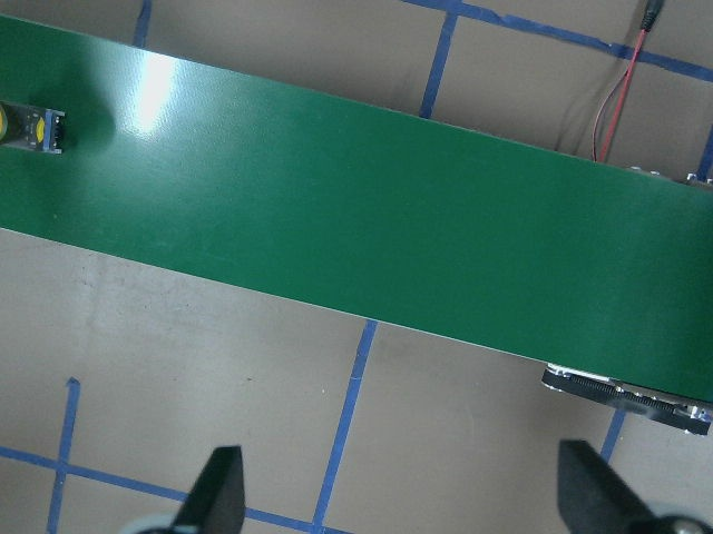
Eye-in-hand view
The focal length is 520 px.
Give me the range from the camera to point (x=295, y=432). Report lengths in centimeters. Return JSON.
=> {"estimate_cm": 47.6}
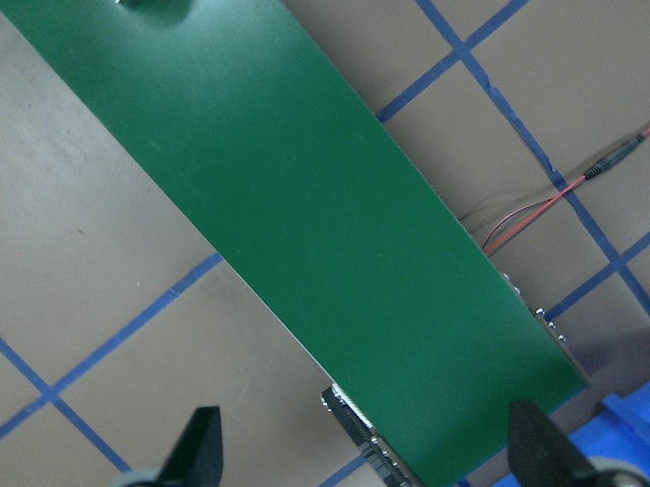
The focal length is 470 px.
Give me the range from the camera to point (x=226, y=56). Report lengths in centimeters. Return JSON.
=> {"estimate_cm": 32.2}
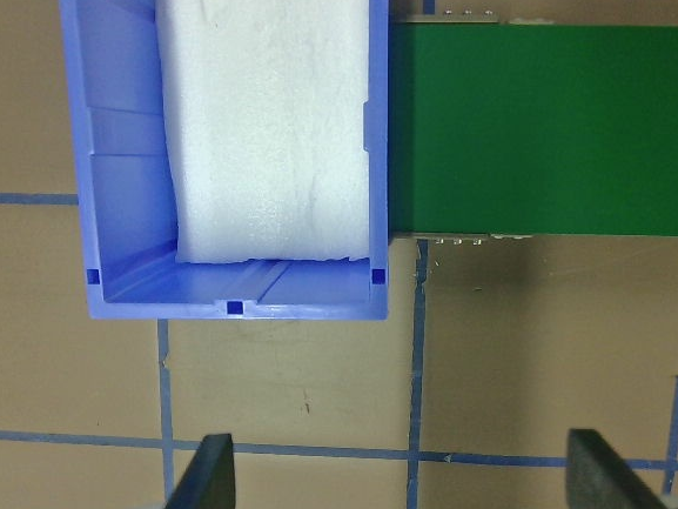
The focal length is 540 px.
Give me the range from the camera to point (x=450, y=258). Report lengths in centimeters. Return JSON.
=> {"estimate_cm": 48.5}
